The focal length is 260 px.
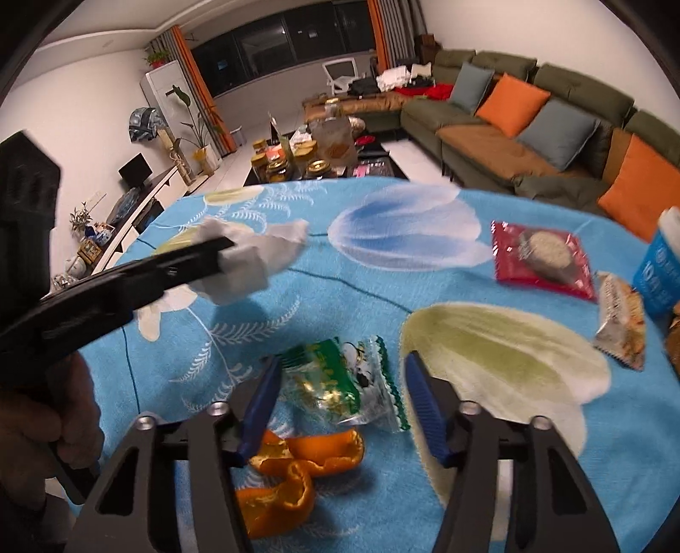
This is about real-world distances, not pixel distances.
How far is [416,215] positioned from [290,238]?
105 millimetres

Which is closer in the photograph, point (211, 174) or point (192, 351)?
point (192, 351)

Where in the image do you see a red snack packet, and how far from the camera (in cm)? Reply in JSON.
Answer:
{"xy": [542, 260], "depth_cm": 13.3}

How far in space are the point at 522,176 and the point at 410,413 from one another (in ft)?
3.283

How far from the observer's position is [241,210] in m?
0.258

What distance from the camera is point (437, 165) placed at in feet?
5.008

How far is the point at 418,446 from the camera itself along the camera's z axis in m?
0.097

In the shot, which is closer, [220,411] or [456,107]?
[220,411]

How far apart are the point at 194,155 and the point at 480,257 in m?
3.349

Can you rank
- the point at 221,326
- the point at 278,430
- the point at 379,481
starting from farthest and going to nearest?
the point at 221,326 → the point at 278,430 → the point at 379,481

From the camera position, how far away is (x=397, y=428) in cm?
10.3

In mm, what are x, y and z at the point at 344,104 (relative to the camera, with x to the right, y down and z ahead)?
(17, -1534, 1686)

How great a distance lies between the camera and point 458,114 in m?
1.227

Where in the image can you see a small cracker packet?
(622, 326)

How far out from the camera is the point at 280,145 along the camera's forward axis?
1016 mm

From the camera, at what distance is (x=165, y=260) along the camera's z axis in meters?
0.095

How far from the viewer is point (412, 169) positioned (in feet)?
5.106

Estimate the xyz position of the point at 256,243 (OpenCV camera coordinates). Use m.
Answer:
(-0.044, -0.027, 0.127)

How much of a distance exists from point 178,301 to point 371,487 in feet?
0.647
